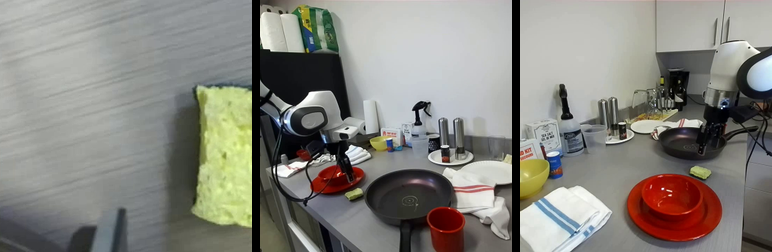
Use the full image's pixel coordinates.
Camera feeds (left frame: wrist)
How far from the camera would you say the spot at column 50, row 211 is? Answer in m. Digits only.
0.272
Kindly provide the distance between the spot at column 5, row 110 and the spot at column 81, row 107. Answer in m. Digits only.
0.033
The spot at column 81, row 107 — depth? Answer in m. Digits only.
0.249
What distance is the spot at column 179, row 35 from the camera at? Answer in m. Digits only.
0.235
